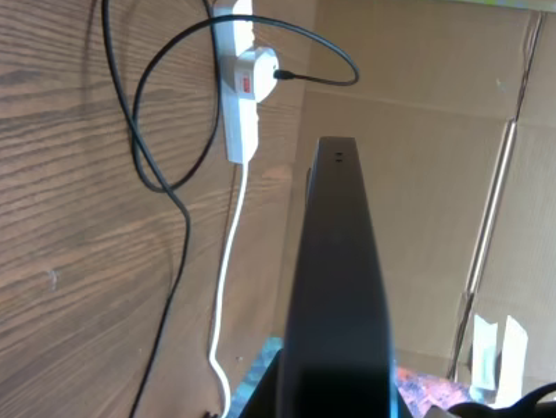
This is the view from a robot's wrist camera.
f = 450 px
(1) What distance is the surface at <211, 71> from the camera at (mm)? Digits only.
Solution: 509
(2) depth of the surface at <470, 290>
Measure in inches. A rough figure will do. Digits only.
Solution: 38
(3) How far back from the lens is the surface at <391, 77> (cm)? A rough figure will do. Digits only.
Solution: 93
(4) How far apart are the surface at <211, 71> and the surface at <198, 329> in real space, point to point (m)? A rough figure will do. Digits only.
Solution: 0.34
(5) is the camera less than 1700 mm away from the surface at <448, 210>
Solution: yes
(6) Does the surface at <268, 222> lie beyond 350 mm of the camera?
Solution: yes
